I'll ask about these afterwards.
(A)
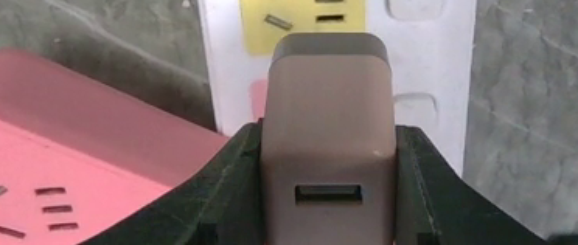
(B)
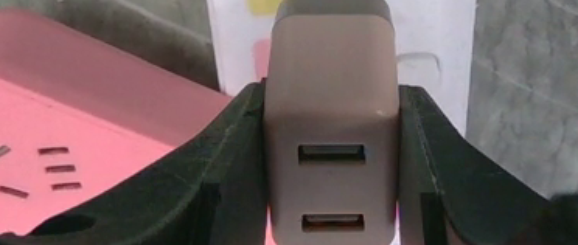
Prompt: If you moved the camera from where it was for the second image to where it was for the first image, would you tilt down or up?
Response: Up.

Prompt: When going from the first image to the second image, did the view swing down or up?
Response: Down.

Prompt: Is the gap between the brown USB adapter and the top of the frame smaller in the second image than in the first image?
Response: Yes.

